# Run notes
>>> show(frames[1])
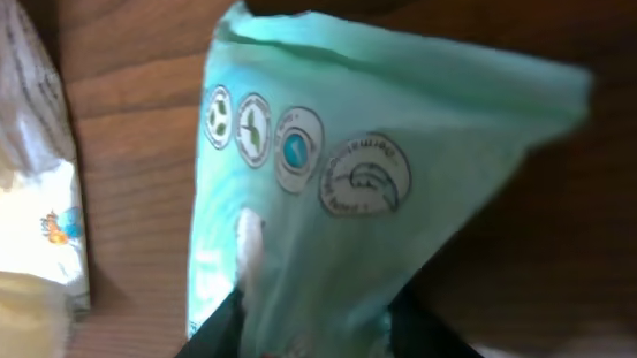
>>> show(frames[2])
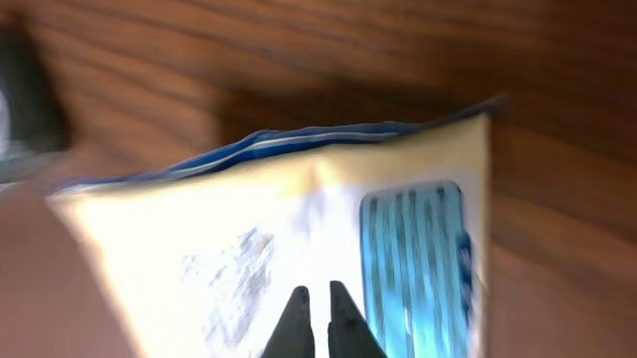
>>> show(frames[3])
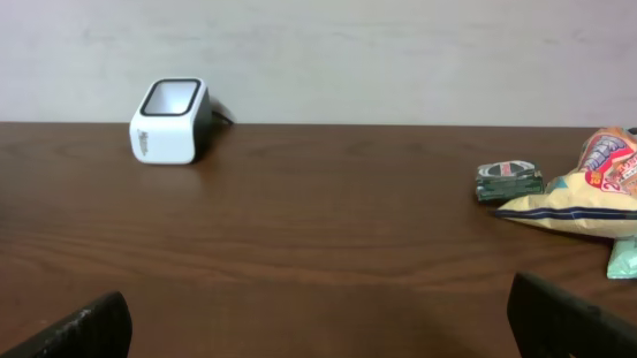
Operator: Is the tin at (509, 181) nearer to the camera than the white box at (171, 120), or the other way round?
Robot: The tin.
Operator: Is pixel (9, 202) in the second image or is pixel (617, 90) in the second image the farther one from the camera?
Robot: Pixel (9, 202) in the second image.
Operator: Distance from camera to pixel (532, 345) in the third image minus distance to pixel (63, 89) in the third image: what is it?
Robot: -53.3 centimetres.
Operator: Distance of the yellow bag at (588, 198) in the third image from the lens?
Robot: 33.1 centimetres.
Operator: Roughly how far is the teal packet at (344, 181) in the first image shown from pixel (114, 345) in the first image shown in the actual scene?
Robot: 13.9 centimetres.
